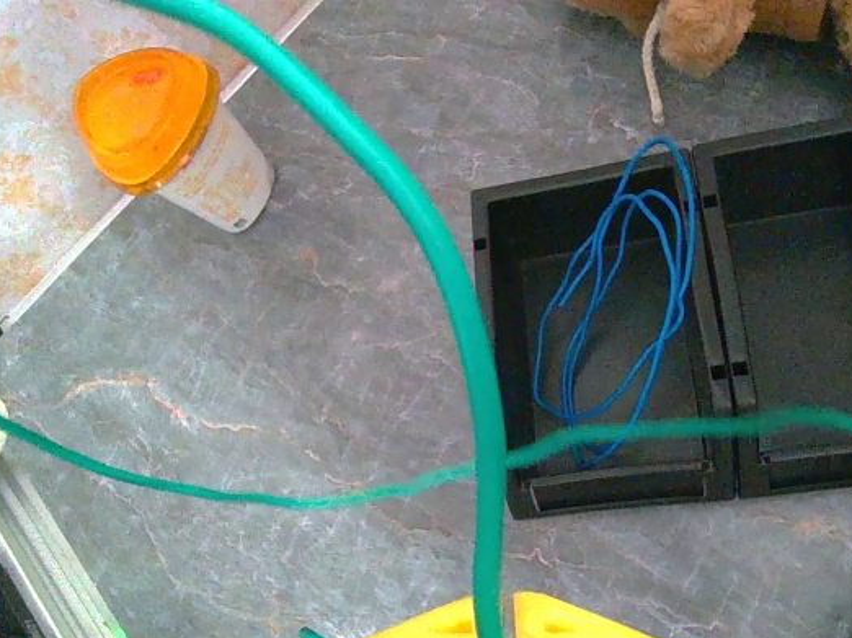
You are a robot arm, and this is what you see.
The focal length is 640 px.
> Were the black box seen at (x=846, y=292) exchanged with an item placed at the very middle of the picture, in which direction, left or right, would the black box seen at (x=846, y=292) be carried?
Left.
> Suppose the picture is shown in a mirror. Does the orange-topped cup then appear on the right?
Yes.
> A card covers exactly one half of the image, left or right. Which half must it be if the orange-topped cup is showing?
Right.
